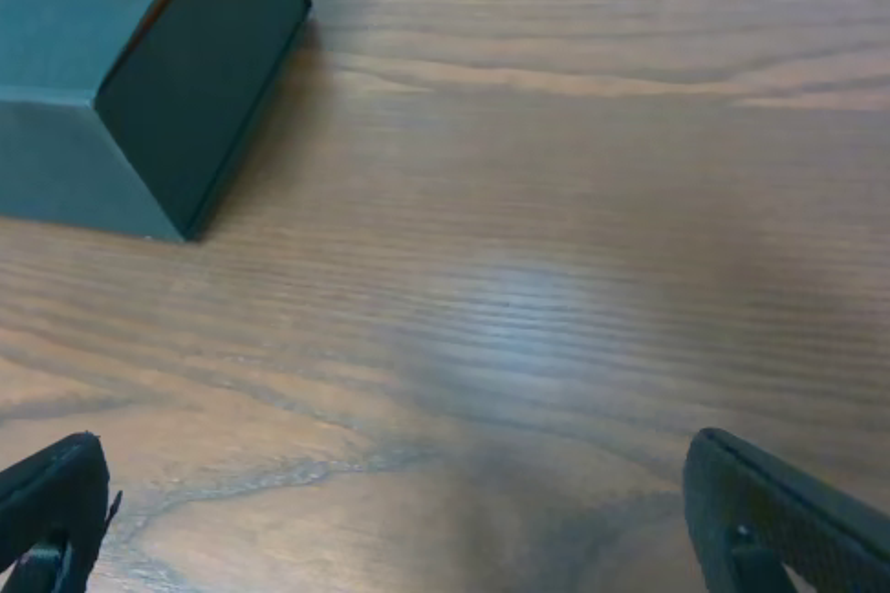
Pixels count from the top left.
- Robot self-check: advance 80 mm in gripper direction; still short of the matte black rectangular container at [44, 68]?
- yes
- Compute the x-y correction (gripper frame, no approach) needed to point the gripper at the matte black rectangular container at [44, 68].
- 120 mm to the left, 47 mm up
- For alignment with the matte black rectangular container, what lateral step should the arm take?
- 120 mm to the left
